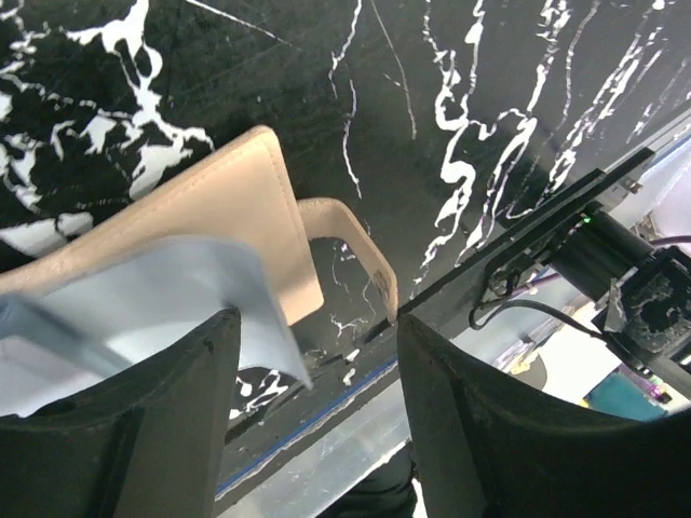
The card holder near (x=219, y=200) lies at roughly 0.125 metres from the camera.
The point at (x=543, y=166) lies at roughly 0.286 metres from the camera.
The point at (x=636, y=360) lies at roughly 0.343 metres from the camera.
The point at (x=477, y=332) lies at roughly 0.494 metres from the camera.
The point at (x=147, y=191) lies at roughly 0.117 metres from the camera.
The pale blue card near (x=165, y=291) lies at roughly 0.134 metres from the camera.
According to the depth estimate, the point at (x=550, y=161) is 0.285 metres from the camera.
